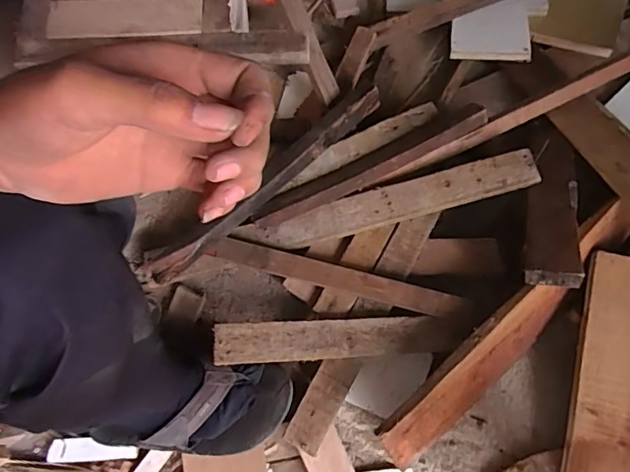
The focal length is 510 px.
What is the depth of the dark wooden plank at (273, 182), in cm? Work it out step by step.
Edges: (140, 281), (379, 92)
True size ~ 41.6 cm
Apparent size = sqrt((379 - 140)**2 + (281 - 92)**2) = 305 px
Distance = focal length * true size / apparent size = 510 * 41.6 / 305 = 69.6 cm
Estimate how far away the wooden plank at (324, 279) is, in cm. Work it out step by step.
Edges: (215, 245), (471, 313)
True size ~ 35.6 cm
Apparent size = sqrt((471 - 215)**2 + (313 - 245)**2) = 265 px
Distance = focal length * true size / apparent size = 510 * 35.6 / 265 = 68.5 cm
